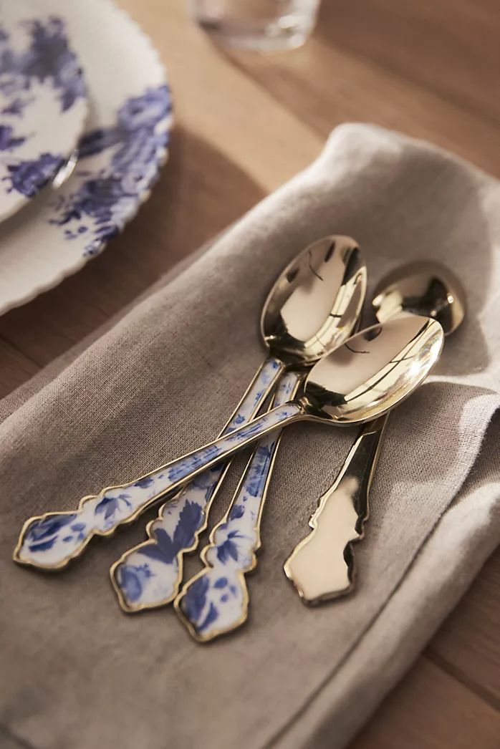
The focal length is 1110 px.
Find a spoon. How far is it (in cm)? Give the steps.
Pixel: (193, 503)
Opposite edges: (125, 611), (352, 242)
Size in the image = √((352 - 125)² + (611 - 242)²) = 433 px
Real size ≈ 13.6 cm
Depth = focal length · real size / size in the image = 1110 · 13.6 / 433 = 34.9 cm
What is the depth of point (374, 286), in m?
0.422
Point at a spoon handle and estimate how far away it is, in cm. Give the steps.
Pixel: (132, 495)
Opposite edges: (16, 561), (301, 406)
Size in the image = √((301 - 16)² + (561 - 406)²) = 324 px
Real size ≈ 9.9 cm
Depth = focal length · real size / size in the image = 1110 · 9.9 / 324 = 33.9 cm
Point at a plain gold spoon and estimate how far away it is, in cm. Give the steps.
Pixel: (356, 475)
Opposite edges: (308, 601), (434, 265)
Size in the image = √((434 - 308)² + (601 - 265)²) = 359 px
Real size ≈ 11.4 cm
Depth = focal length · real size / size in the image = 1110 · 11.4 / 359 = 35.2 cm
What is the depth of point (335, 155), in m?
0.445
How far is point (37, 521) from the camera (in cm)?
33.5
